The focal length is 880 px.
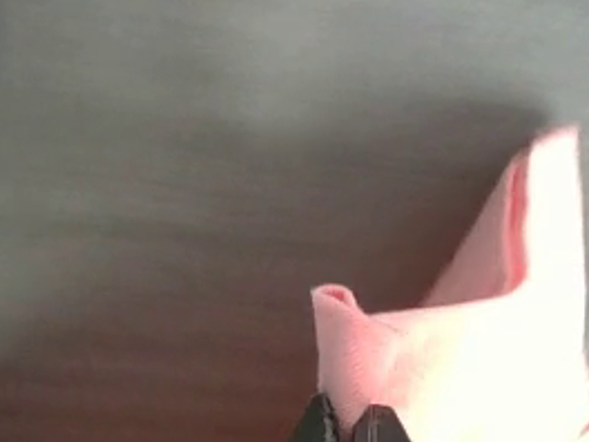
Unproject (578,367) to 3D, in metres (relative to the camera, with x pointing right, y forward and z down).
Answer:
(0.091, 0.271, 0.047)

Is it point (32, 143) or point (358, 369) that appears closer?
point (358, 369)

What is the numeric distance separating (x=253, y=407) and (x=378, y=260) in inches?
2.23

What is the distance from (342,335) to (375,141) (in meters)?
0.108

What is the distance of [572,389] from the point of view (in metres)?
0.270

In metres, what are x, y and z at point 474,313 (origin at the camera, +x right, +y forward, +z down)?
(0.051, 0.246, 0.026)

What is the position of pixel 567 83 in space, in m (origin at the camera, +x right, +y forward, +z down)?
(0.081, 0.257, -0.040)

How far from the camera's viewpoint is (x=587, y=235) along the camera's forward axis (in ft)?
0.876

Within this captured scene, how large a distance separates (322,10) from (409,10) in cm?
2.4

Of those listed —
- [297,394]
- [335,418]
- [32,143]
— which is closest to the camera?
[335,418]

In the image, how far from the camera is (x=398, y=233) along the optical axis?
0.255 m

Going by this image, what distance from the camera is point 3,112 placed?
0.759ft

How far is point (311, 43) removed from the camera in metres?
0.242

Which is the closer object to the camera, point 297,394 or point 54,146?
point 54,146

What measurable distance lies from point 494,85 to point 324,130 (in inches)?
2.03

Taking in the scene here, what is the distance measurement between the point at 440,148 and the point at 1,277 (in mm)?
126

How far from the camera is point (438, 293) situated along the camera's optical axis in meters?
0.258

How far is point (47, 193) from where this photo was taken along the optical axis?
236mm

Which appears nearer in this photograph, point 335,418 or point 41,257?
point 335,418

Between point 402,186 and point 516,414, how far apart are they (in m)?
0.081

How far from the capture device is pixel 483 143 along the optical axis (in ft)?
0.838

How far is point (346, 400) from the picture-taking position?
0.140 m

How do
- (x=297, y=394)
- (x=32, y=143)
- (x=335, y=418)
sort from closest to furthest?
1. (x=335, y=418)
2. (x=32, y=143)
3. (x=297, y=394)
